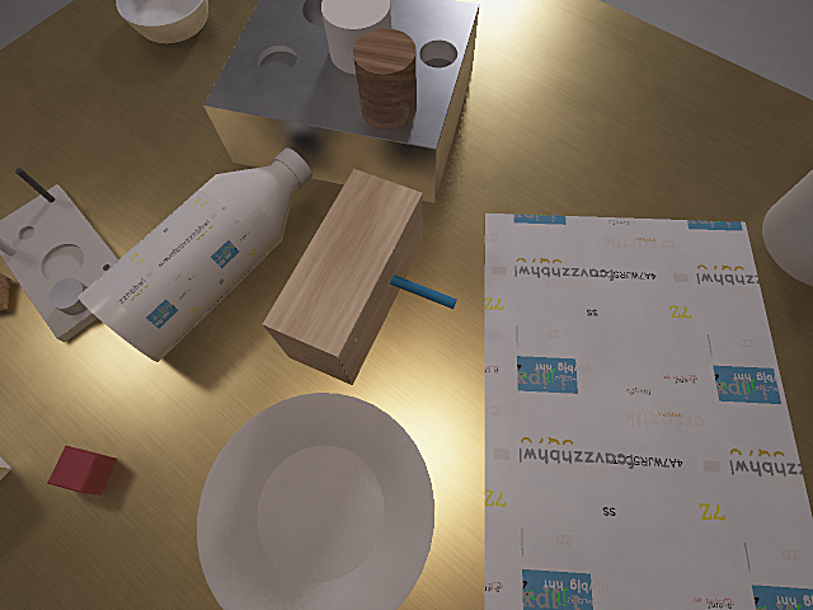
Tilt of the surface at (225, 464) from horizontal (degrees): 27
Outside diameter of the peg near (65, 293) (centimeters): 2.5
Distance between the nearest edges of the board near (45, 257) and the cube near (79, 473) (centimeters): 8.8
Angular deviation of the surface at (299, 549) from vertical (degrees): 90
